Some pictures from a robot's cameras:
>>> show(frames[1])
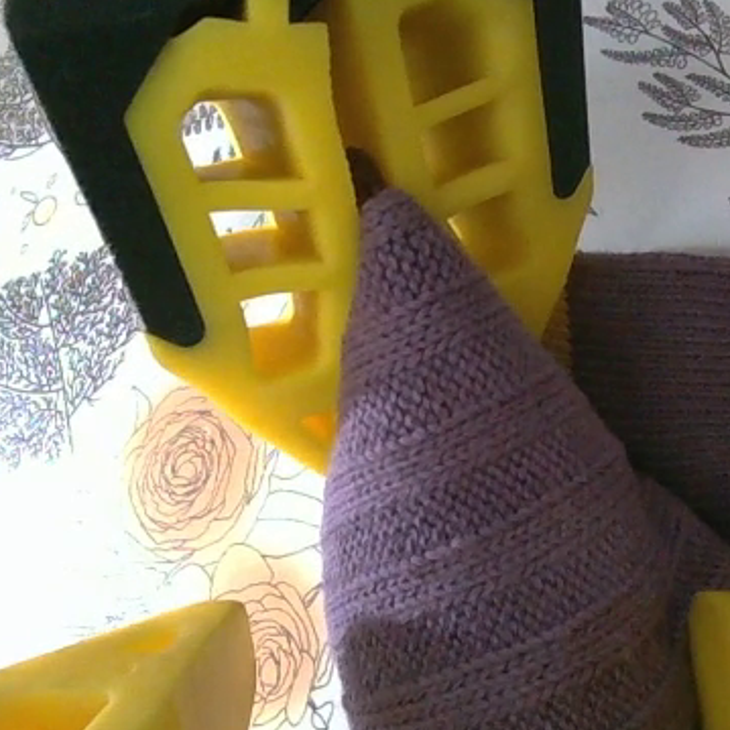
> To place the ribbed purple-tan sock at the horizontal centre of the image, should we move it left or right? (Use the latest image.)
left
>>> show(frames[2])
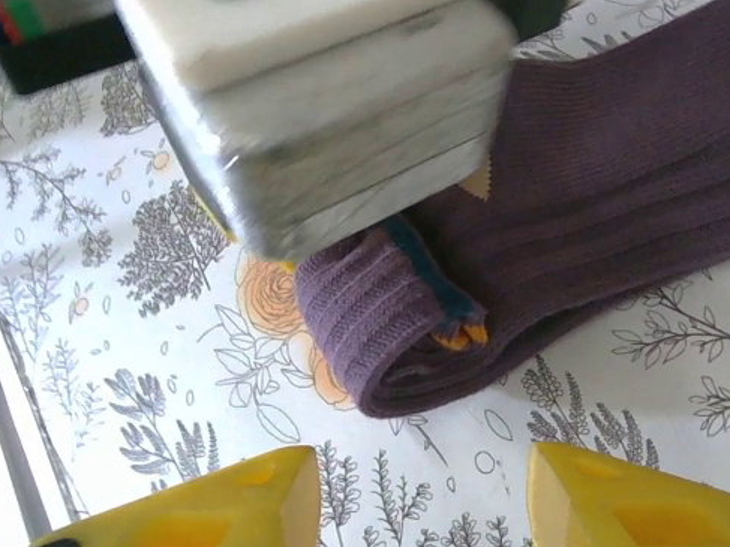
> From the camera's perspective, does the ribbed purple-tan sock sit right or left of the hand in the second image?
right
